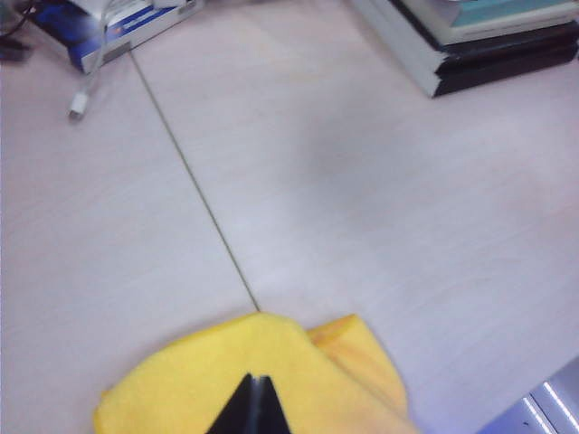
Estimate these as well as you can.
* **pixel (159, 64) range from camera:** 46cm.
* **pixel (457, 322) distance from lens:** 37cm.
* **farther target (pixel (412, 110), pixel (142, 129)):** Pixel (412, 110).
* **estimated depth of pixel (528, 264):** 42cm.
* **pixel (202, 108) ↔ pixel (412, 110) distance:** 25cm.
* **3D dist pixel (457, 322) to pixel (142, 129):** 35cm.
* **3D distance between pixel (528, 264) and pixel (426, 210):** 12cm.
